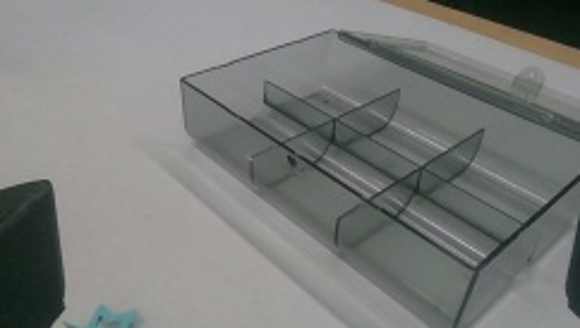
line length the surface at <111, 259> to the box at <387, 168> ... 15 centimetres
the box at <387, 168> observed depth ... 29 centimetres
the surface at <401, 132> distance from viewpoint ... 33 centimetres
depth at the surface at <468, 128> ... 30 centimetres
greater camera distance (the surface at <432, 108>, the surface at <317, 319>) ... The surface at <432, 108>
